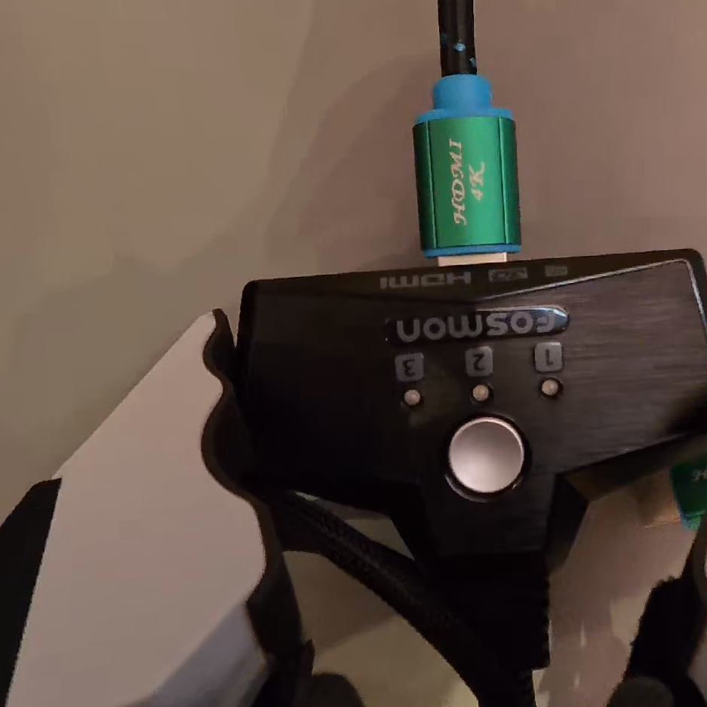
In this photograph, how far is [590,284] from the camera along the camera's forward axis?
0.107 m

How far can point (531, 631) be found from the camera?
117 millimetres

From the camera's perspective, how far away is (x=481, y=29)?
0.146 meters

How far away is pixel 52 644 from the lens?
0.071m

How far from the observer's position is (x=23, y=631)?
0.240 ft

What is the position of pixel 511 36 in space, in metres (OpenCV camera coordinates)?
(0.040, -0.077, 0.144)

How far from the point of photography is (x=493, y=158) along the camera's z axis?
0.111 m

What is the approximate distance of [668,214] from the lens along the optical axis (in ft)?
0.438

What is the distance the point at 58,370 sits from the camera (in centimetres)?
20.3

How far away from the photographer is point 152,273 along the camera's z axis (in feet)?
0.617

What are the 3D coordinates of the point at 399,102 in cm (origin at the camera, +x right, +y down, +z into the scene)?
(1.4, -6.3, 15.6)
